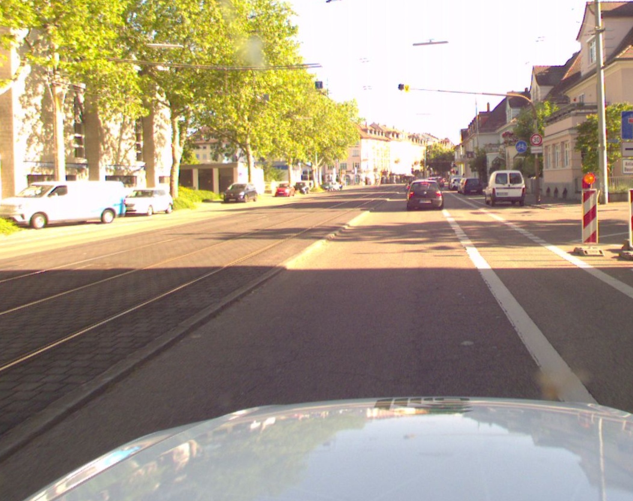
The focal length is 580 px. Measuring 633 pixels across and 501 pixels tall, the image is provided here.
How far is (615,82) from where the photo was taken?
2736 cm

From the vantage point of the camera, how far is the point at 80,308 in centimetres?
750

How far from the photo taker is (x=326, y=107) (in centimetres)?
6658

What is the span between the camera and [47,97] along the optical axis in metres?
34.4

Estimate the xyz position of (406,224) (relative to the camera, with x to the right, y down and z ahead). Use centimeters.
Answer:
(301, -85, 1867)

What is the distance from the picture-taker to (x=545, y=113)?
39662mm

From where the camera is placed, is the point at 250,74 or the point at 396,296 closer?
the point at 396,296

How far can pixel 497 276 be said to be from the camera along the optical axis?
8.58 metres

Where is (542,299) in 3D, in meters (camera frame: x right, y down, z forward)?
(2.81, 0.61, 6.92)

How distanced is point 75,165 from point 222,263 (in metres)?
29.7

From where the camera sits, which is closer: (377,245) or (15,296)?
(15,296)

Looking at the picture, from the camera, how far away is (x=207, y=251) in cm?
1272

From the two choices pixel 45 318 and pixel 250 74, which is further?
pixel 250 74

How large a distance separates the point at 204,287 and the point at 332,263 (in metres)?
3.02

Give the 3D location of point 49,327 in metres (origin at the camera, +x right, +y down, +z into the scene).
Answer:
(-2.57, 0.71, 6.50)

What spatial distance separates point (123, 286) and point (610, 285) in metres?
6.76

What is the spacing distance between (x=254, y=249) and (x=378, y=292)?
498 cm

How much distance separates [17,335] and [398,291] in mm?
4222

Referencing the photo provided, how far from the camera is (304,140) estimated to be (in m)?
67.8

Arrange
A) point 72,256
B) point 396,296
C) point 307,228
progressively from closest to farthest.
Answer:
1. point 396,296
2. point 72,256
3. point 307,228

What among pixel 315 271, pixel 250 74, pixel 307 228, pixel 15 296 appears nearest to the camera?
pixel 15 296

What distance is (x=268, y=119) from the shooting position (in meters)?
55.6

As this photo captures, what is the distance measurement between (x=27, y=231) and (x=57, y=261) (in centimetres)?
1321
